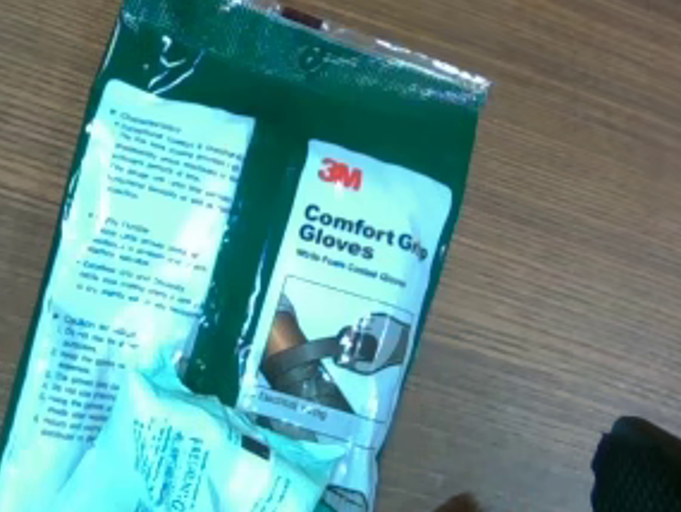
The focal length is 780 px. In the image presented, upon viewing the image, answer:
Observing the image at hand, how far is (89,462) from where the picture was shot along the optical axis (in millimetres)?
232

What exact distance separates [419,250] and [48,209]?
128 millimetres

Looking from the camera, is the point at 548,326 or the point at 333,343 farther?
the point at 548,326

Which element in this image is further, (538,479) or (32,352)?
(538,479)

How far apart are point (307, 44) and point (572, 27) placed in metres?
0.12

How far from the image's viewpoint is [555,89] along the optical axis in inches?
12.48

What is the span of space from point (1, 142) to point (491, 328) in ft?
0.62

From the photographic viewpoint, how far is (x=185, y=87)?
24.9cm

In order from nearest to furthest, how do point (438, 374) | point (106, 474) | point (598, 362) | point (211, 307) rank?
point (106, 474)
point (211, 307)
point (438, 374)
point (598, 362)

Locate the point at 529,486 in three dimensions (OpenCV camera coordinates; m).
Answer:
(0.067, 0.085, 0.312)

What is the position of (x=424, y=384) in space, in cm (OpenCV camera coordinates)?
(2.8, 4.6, 29.6)

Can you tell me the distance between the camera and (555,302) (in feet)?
1.04

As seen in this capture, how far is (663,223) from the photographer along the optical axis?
335 millimetres

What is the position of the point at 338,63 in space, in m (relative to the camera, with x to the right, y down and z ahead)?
(-0.001, -0.068, 0.273)

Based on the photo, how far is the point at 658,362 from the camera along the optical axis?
0.33 m

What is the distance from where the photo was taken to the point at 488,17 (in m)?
0.31

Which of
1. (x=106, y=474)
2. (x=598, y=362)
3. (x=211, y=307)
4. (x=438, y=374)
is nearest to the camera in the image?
(x=106, y=474)

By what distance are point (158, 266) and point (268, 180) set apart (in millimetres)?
46

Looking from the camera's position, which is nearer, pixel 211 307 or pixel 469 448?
pixel 211 307

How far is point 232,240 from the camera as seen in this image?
0.830 ft

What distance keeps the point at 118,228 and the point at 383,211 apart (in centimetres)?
9.1

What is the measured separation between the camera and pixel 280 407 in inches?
10.24

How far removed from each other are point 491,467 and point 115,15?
212 millimetres
